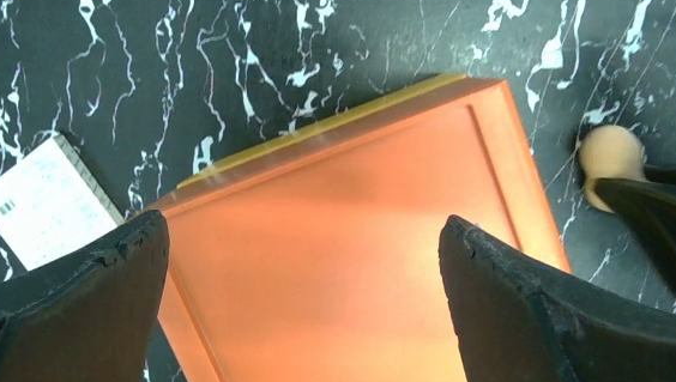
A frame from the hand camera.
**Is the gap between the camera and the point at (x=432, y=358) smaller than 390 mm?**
yes

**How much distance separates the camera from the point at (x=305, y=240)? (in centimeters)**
20.6 cm

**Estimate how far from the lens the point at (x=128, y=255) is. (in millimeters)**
113 mm

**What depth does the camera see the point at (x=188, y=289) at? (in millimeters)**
212 mm

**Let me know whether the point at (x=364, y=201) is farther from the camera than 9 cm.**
yes

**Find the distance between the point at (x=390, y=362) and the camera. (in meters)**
0.217 m

